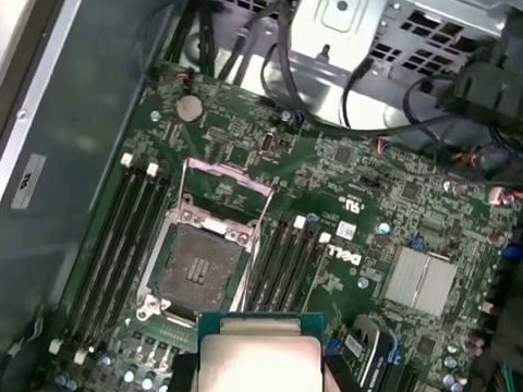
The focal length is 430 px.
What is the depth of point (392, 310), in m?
0.326
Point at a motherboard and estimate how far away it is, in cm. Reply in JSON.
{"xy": [233, 209], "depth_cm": 33.2}
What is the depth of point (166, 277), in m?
0.328
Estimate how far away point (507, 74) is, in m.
0.257
